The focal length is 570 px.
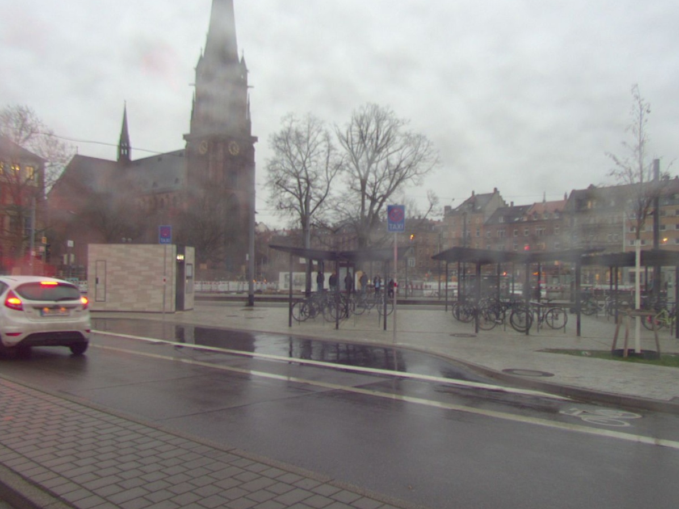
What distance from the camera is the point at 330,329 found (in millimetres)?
17999

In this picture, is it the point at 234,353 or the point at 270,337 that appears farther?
the point at 270,337

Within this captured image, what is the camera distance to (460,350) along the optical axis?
39.9 ft

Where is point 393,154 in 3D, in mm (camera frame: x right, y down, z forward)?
(5976, -10863, 63340)

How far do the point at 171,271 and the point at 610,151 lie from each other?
16713 mm

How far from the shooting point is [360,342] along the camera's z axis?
1351 centimetres

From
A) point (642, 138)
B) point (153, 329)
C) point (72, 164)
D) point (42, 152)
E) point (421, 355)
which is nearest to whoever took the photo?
point (421, 355)

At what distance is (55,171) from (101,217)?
41.0 ft

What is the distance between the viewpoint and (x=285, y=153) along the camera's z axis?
64764 mm

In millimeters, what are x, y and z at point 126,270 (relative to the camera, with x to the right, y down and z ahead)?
(-8818, 640, 23163)

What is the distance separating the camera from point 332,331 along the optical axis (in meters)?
17.1

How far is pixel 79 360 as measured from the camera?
10.1 metres

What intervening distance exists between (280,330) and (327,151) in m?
52.7

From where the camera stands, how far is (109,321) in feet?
65.2

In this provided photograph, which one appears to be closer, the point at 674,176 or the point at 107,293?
the point at 674,176

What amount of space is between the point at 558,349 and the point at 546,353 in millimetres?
1560

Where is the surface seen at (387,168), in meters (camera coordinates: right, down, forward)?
(5.86, -10.31, 70.38)

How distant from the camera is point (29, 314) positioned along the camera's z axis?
9383 millimetres

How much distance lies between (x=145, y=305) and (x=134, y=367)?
249cm

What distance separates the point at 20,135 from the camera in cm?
6281

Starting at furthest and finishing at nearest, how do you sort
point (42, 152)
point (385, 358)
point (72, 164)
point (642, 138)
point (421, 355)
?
point (72, 164) → point (42, 152) → point (385, 358) → point (642, 138) → point (421, 355)

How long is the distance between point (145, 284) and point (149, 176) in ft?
18.1

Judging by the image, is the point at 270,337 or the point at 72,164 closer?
the point at 270,337
